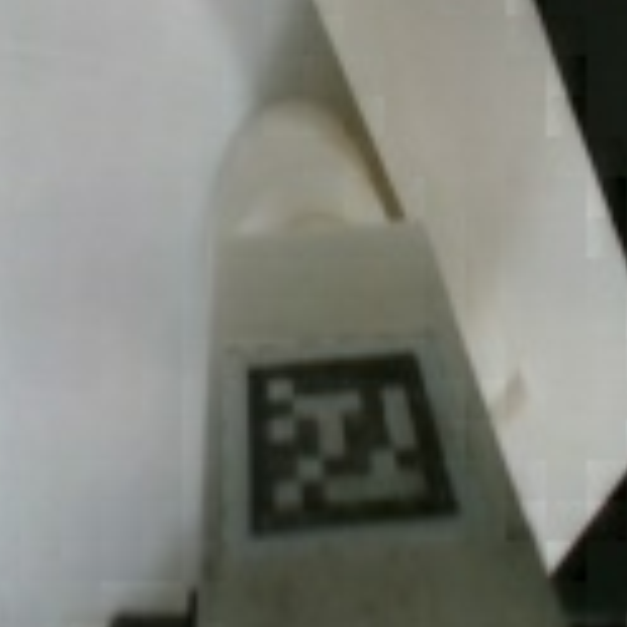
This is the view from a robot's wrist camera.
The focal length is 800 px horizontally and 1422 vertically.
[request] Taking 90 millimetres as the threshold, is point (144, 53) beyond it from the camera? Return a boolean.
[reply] True
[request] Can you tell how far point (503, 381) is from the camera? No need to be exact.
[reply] 13 centimetres.
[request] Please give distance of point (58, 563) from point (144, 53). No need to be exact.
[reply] 6 centimetres.
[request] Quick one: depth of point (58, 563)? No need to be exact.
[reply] 16 centimetres.
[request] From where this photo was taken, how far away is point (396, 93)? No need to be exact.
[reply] 12 centimetres.
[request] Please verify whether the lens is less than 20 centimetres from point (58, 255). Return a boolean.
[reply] True
